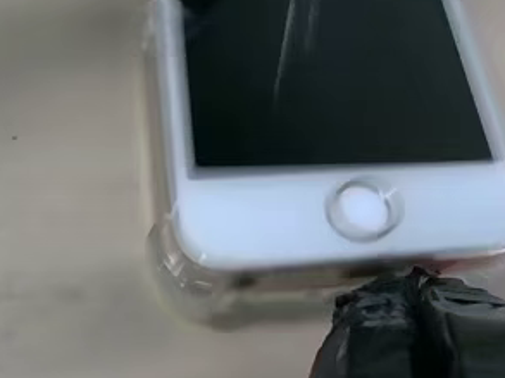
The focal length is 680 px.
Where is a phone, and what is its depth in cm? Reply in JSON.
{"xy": [333, 145], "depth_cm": 11.4}
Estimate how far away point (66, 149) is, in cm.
11.2
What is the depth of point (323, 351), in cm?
8.3
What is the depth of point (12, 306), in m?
0.10
